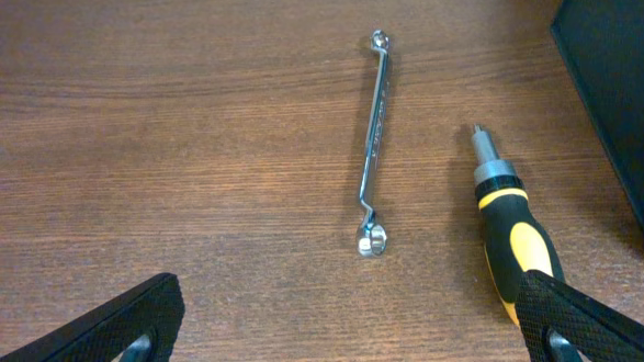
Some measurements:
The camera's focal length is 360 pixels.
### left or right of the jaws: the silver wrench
right

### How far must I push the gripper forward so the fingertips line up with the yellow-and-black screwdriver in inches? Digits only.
2.1

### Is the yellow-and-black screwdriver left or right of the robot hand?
right

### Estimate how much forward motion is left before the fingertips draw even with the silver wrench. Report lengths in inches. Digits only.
3.4

